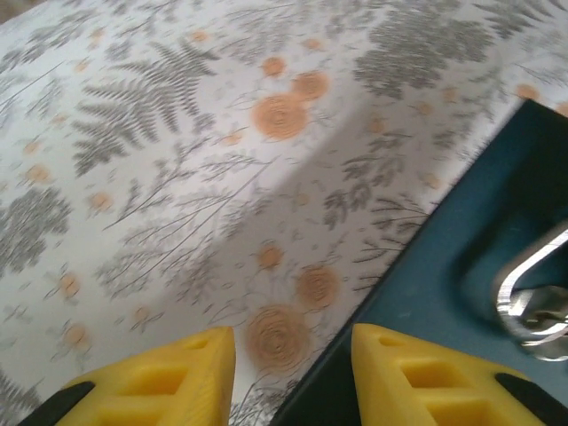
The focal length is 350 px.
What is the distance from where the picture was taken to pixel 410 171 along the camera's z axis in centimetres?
26.4

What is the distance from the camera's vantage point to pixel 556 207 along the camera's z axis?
0.123 metres

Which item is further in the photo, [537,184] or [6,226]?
[6,226]

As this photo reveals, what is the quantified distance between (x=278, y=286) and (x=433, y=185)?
0.138 meters

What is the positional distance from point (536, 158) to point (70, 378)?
26.8 centimetres

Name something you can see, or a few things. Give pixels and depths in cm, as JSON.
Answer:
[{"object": "box", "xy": [461, 266], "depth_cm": 11.6}]

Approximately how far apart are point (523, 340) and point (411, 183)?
166 mm

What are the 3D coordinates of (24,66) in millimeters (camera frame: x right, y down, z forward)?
(-237, -133, 308)

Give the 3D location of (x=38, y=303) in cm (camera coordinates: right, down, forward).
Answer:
(-16.3, 5.9, 22.5)

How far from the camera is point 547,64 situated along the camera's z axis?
0.308 metres

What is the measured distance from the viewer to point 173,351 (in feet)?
0.249

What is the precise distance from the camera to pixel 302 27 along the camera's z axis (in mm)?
328

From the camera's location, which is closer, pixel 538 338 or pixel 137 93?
pixel 538 338

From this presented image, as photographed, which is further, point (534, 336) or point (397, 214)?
point (397, 214)

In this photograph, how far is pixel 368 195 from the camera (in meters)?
0.256

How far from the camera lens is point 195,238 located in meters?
0.243

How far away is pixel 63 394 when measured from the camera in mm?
61

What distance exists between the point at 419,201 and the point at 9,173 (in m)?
0.313
